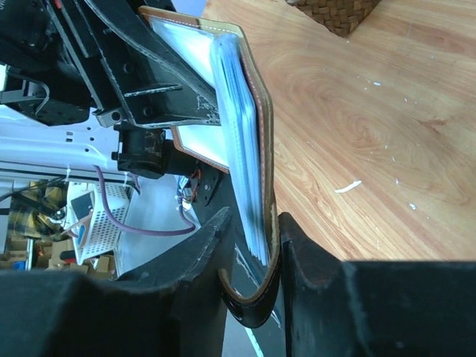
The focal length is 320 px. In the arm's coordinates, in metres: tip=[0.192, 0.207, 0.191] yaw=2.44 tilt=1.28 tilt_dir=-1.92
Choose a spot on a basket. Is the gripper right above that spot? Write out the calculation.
Basket: at (339, 14)
Spot straight below the gripper: (428, 230)
Offset right in the picture ≈ -0.046 m
Offset up in the picture ≈ 0.218 m
Picture right, in the arm's axes = (cos(yaw), sin(yaw)) = (cos(2.44), sin(2.44)) = (-0.764, 0.645)
Picture up, in the arm's axes = (-sin(yaw), cos(yaw)) = (-0.645, -0.764)
Move = offset right * picture right + offset up * picture up = -0.046 * (-0.764, 0.645) + 0.218 * (-0.645, -0.764) = (-0.105, -0.196) m
Target = tip + move = (0.192, 0.207) + (-0.105, -0.196) = (0.087, 0.011) m
Distance to move = sqrt((-0.105)^2 + (-0.196)^2) = 0.222 m
Lined up (within 0.02 m)? 0.222 >= 0.02, so no
